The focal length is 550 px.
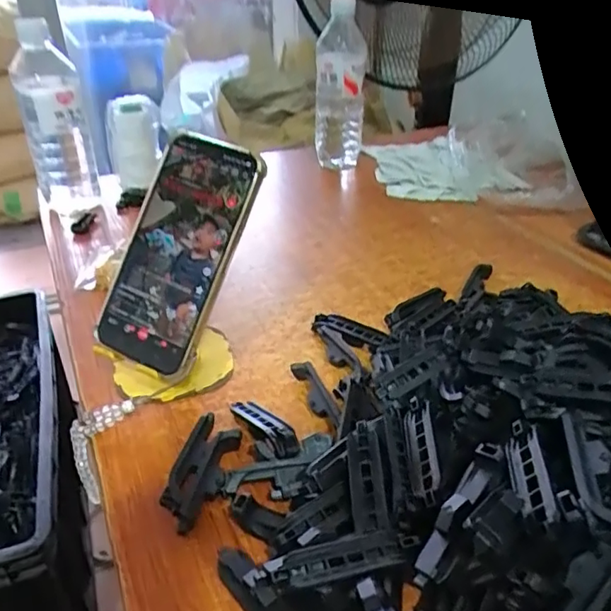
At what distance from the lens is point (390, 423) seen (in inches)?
13.79

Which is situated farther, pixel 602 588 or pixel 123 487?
pixel 123 487

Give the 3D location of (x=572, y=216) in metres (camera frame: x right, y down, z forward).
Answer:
(0.352, -0.118, 0.724)

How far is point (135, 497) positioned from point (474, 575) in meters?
0.200

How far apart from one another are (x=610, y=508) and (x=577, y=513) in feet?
0.056

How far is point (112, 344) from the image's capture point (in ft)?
1.338

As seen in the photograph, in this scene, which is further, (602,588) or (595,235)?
(595,235)

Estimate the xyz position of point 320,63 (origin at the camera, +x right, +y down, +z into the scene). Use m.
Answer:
(0.022, -0.348, 0.794)

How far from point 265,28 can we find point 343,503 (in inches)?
76.08

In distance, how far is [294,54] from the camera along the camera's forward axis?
142.9cm

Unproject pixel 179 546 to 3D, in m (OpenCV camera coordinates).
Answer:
(-0.072, 0.137, 0.319)

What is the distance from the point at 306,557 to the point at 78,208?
567 millimetres

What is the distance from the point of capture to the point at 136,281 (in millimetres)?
404

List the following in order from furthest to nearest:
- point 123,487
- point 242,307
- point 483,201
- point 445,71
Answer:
point 445,71 → point 483,201 → point 242,307 → point 123,487

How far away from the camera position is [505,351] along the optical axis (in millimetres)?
363

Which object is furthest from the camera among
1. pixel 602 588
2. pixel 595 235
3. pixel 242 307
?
pixel 595 235

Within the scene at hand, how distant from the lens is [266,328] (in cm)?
49.0

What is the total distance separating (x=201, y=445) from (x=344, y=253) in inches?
12.39

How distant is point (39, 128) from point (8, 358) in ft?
1.598

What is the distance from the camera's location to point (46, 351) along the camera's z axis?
989 mm

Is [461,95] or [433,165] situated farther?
[461,95]

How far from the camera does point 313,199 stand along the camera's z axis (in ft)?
2.470

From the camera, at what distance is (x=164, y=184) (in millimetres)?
409
